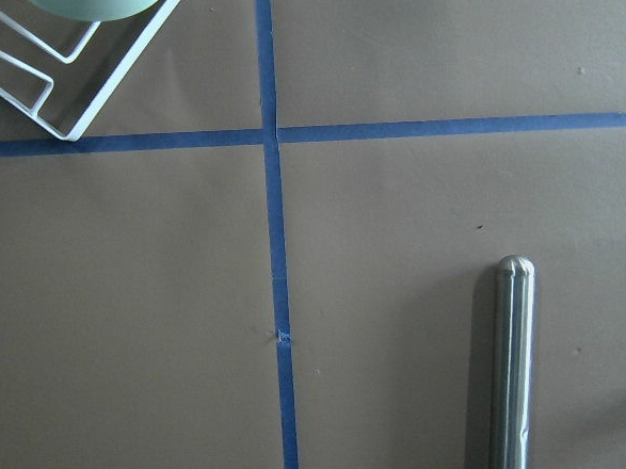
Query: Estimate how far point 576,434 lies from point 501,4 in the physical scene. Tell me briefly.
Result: About 30.2cm, straight-line.
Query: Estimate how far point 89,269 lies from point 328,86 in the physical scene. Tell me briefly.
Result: About 19.3cm, straight-line.
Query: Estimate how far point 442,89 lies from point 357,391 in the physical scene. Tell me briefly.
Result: About 21.0cm, straight-line.
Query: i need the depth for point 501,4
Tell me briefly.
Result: The camera is 31.9cm from point 501,4.
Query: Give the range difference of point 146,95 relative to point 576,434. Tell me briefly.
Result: That's about -4.6cm.
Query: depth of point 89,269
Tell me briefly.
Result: Roughly 31.8cm.
